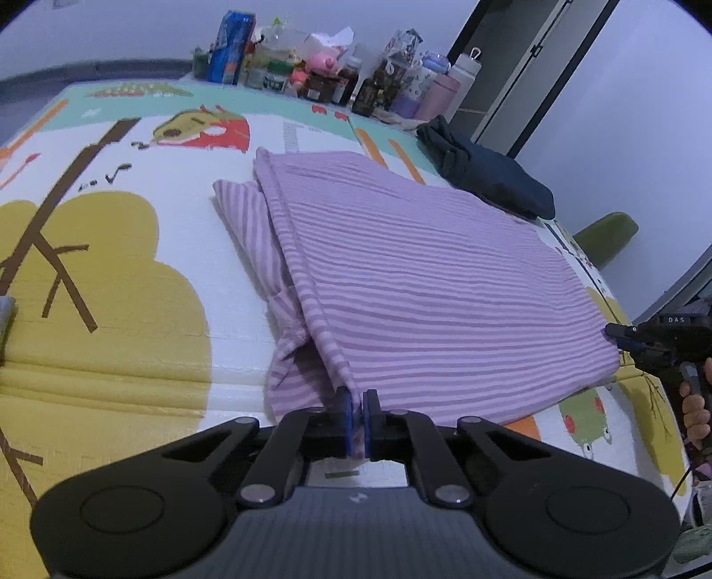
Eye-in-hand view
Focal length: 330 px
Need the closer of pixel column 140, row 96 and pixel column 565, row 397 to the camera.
pixel column 565, row 397
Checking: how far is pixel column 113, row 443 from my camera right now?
~4.9 inches
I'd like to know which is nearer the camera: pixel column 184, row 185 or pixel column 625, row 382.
pixel column 184, row 185
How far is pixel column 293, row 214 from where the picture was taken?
~10.2 inches
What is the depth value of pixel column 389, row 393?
~7.4 inches
